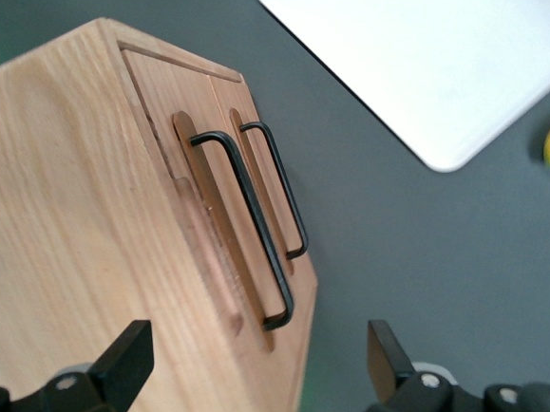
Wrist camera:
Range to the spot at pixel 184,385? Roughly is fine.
0.26 m
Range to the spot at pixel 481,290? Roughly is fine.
0.54 m
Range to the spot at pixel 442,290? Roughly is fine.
0.55 m
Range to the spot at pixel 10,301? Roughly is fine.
0.27 m
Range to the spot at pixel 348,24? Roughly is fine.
0.48 m
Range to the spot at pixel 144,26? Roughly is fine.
0.53 m
